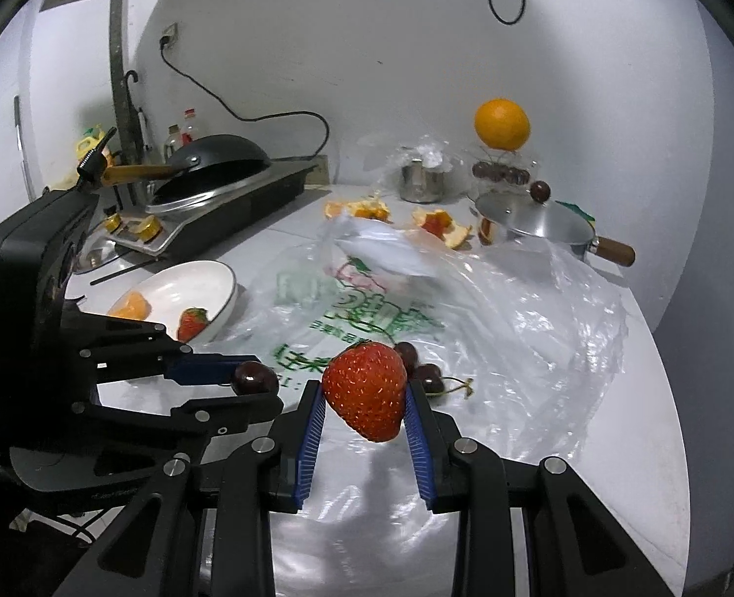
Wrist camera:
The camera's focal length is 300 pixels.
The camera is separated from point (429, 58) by 46.6 cm.
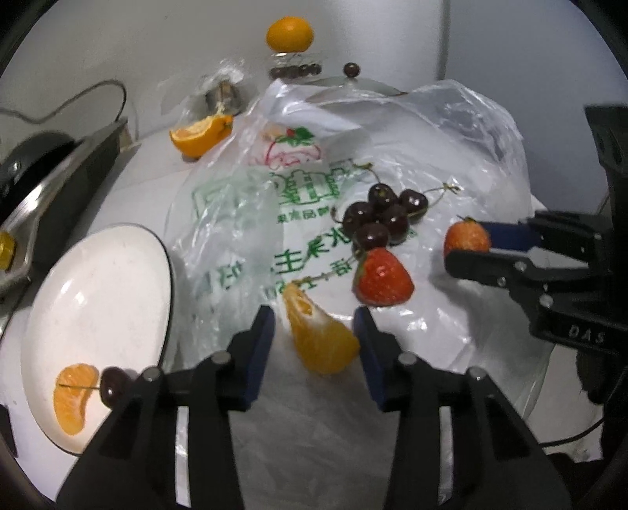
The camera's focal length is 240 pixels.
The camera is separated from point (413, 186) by 20.9 cm.
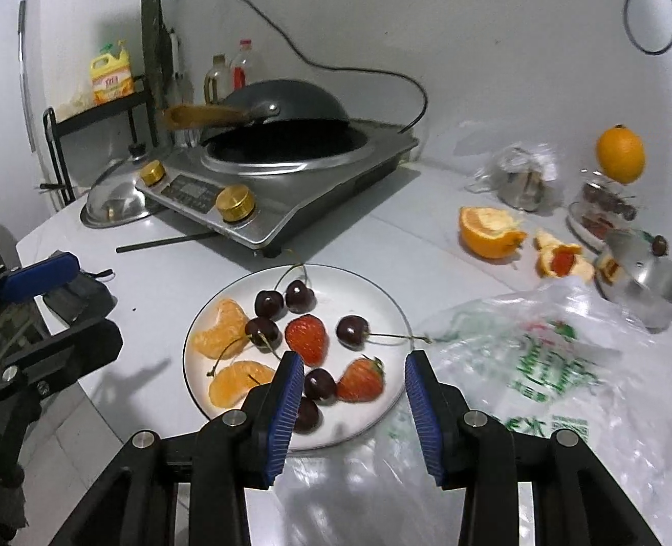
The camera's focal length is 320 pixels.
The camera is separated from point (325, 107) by 50.4 cm.
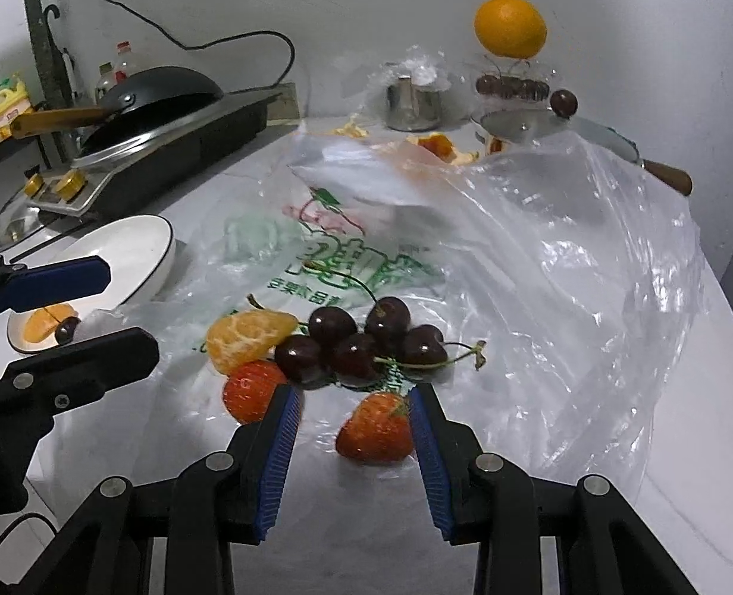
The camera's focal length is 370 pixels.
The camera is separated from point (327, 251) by 27.6 cm.
